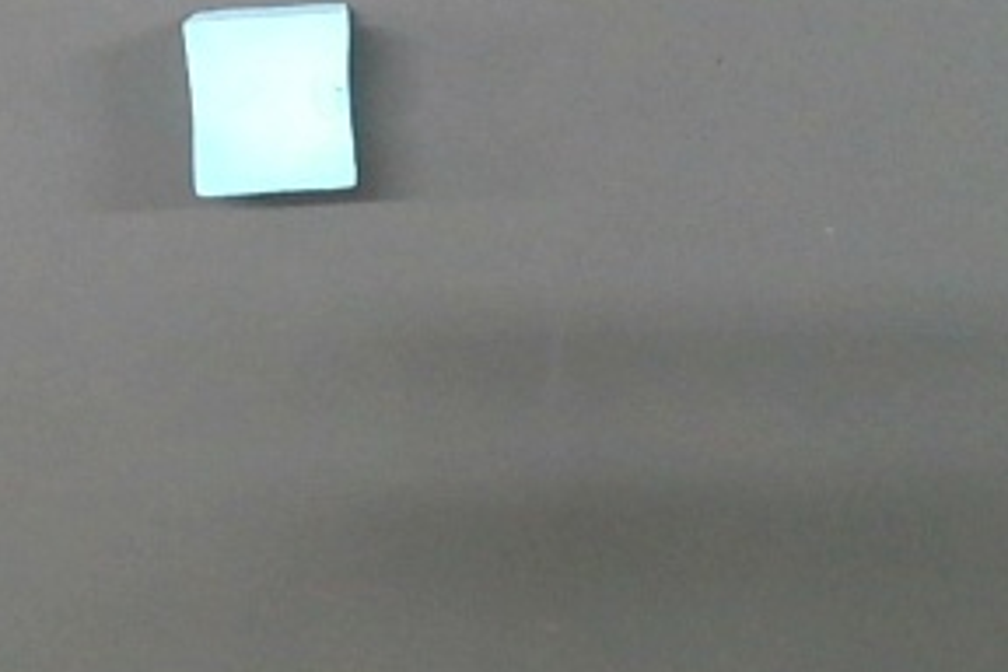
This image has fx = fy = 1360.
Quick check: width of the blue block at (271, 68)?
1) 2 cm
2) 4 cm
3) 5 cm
3
